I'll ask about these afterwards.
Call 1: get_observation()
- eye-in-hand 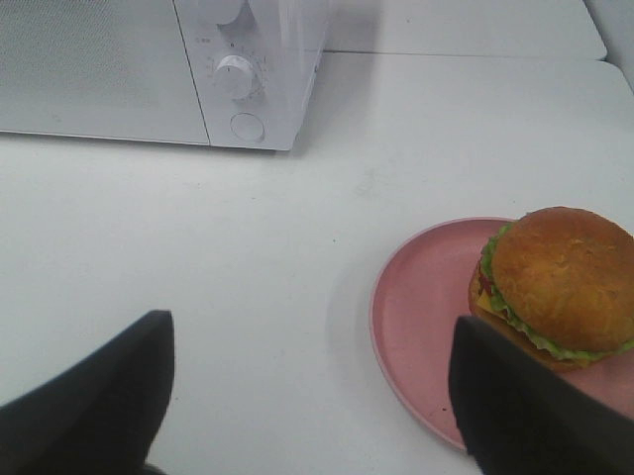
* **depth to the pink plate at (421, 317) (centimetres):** 39.5
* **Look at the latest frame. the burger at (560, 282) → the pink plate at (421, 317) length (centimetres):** 11.9
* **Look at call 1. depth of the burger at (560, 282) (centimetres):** 30.3
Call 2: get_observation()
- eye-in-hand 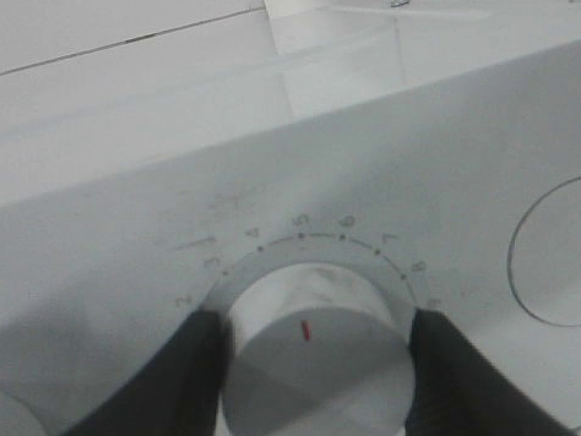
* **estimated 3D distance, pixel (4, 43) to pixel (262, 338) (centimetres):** 68.1
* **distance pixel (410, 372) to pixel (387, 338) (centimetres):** 0.8
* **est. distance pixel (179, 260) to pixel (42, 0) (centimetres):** 66.1
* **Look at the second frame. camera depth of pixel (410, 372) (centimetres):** 11.3
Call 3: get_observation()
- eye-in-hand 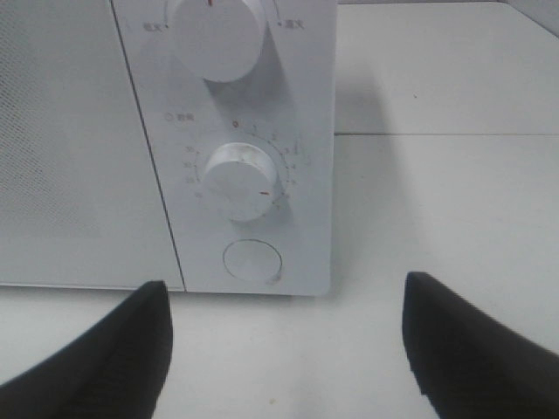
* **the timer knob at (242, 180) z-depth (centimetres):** 21.0
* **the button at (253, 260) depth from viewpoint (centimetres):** 26.1
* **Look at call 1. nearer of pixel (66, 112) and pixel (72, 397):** pixel (72, 397)
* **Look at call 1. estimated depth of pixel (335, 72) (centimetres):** 66.2
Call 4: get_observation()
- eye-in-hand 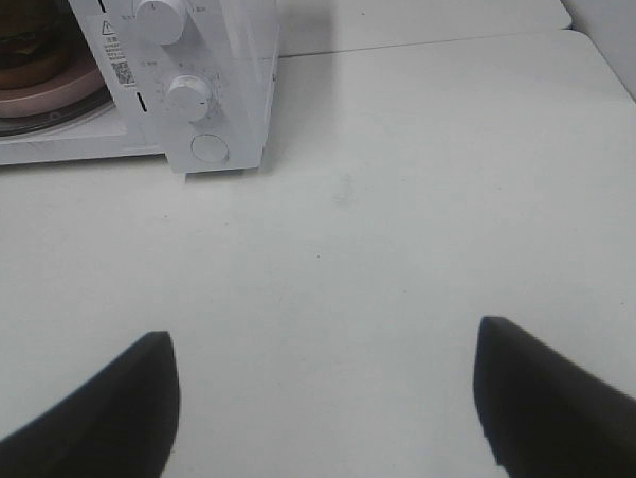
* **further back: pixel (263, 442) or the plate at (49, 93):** plate at (49, 93)
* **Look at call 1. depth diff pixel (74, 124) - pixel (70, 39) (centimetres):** 7.9
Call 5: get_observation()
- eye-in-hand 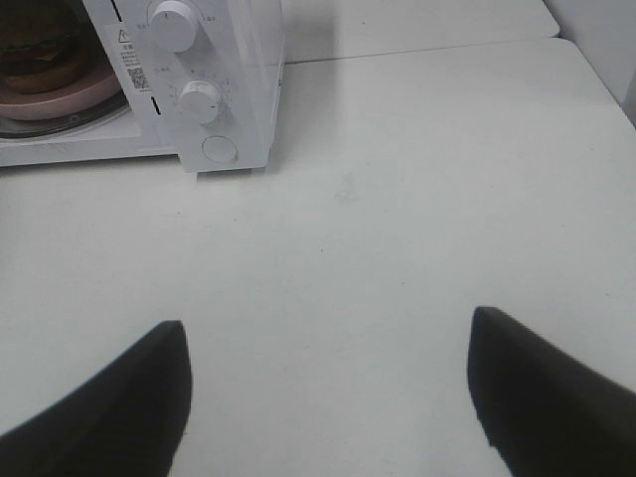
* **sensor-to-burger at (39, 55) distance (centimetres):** 51.1
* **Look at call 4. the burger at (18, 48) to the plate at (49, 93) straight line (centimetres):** 4.8
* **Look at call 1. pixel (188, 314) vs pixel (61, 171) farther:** pixel (61, 171)
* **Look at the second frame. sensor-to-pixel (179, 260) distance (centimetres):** 11.8
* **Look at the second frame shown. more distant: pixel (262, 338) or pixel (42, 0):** pixel (42, 0)
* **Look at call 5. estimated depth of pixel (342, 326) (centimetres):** 41.1
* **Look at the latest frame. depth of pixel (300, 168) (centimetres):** 55.0
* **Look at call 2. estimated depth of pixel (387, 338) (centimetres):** 11.0
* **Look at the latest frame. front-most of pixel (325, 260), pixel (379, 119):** pixel (325, 260)
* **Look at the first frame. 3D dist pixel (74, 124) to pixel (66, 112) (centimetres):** 1.6
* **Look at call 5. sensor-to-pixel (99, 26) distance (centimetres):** 42.9
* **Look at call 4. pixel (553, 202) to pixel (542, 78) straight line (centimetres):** 20.6
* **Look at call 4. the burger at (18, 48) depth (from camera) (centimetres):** 50.5
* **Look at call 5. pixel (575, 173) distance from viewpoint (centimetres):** 51.2
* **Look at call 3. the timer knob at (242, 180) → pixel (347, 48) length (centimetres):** 59.6
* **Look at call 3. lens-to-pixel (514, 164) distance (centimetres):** 44.4
